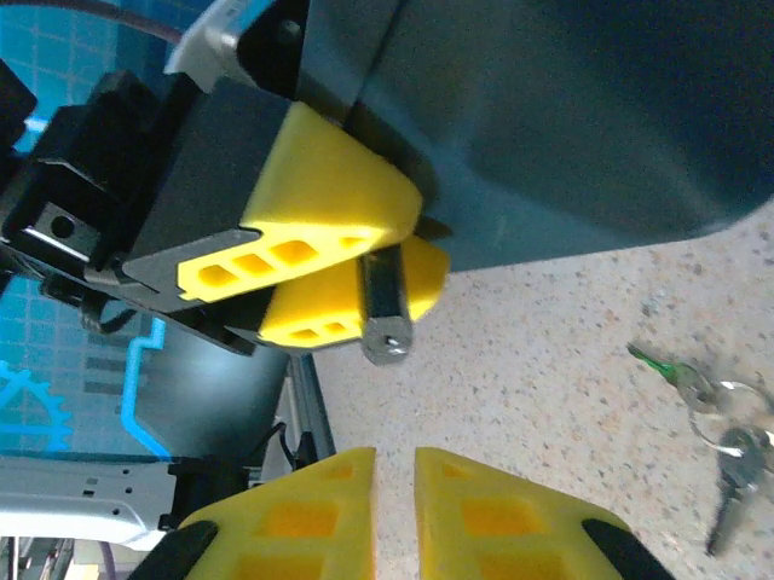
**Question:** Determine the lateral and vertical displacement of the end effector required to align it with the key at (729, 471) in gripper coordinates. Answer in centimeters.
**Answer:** right 9.6 centimeters and down 3.3 centimeters

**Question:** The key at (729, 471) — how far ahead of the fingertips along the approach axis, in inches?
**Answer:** ~1.2 inches

